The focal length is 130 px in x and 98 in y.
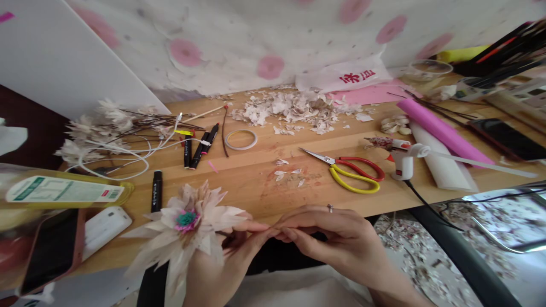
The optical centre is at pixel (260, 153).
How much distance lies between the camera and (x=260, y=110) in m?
0.428

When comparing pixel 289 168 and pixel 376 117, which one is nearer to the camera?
pixel 289 168

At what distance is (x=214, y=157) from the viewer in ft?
1.169

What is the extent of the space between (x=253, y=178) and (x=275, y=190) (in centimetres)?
6.1

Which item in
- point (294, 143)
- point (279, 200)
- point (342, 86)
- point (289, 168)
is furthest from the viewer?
point (342, 86)

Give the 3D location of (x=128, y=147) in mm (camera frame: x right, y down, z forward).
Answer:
(-387, -25, 395)

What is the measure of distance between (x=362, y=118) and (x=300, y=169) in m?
0.290

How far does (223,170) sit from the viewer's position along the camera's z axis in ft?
1.094

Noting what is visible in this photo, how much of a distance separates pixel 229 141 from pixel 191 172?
0.145 m

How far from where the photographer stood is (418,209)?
0.297 m

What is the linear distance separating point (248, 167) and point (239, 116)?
0.717 feet

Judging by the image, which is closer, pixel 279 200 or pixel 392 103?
pixel 279 200

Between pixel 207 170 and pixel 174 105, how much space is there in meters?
0.392

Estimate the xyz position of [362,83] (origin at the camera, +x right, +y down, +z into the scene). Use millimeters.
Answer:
(323, -298, 428)

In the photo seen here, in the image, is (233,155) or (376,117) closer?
(233,155)

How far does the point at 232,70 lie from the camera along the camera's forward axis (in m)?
0.436

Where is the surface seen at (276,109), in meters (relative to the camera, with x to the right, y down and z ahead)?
(0.047, -0.184, 0.415)

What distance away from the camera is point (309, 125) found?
396mm

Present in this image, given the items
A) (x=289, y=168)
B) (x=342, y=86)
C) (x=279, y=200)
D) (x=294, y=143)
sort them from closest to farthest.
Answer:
1. (x=279, y=200)
2. (x=289, y=168)
3. (x=294, y=143)
4. (x=342, y=86)

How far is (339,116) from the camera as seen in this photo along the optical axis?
0.410 metres

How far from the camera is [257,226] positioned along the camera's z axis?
142mm

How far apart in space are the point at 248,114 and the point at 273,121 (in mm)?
81

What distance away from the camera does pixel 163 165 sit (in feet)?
1.164
